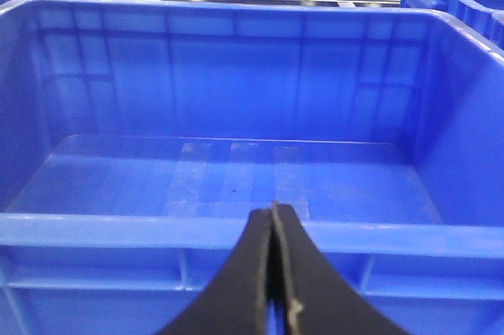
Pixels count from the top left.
Projected onto the approach axis, the distance from the fingertips to the box at (108, 231) comes to 1.8 in.
With respect to the gripper tips, the lateral displacement of the box at (108, 231) is 2.6 in left.
